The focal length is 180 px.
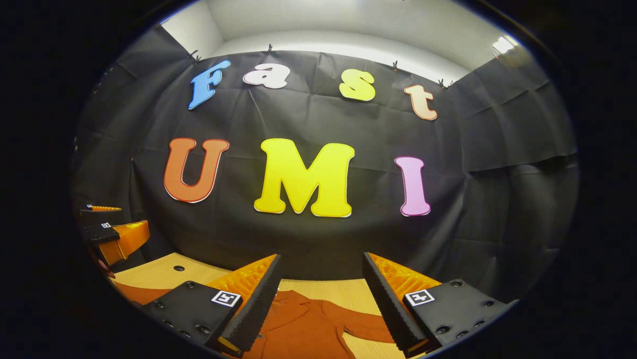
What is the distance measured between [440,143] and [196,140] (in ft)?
3.845

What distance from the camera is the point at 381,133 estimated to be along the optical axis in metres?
0.692

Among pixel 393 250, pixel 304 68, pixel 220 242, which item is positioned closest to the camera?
pixel 220 242

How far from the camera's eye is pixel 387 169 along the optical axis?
653mm

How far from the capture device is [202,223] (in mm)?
532

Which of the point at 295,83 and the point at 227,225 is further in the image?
the point at 295,83

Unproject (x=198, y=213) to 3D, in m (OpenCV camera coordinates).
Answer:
(-0.466, 0.150, 0.532)

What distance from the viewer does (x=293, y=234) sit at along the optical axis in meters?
0.568

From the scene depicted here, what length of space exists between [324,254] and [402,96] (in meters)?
0.973

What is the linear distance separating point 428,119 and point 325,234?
85.6 centimetres

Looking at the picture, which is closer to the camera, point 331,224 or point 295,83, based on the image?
point 331,224

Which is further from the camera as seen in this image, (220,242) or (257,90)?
(257,90)

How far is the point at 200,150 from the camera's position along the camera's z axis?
56.2 centimetres

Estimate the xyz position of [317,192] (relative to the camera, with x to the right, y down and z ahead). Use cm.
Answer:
(-0.3, 5.2, 59.4)

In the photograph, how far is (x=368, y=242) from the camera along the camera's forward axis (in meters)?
0.604

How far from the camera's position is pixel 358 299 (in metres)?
0.455

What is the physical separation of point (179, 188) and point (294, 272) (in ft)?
1.987

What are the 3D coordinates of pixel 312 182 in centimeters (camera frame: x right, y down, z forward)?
(-2.0, 1.4, 59.4)

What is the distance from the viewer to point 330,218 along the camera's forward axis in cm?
58.7

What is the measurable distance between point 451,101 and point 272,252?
1447 millimetres

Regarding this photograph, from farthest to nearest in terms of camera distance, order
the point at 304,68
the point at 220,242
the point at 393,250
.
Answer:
1. the point at 304,68
2. the point at 393,250
3. the point at 220,242

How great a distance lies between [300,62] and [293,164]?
0.668 metres

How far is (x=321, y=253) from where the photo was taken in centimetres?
58.4
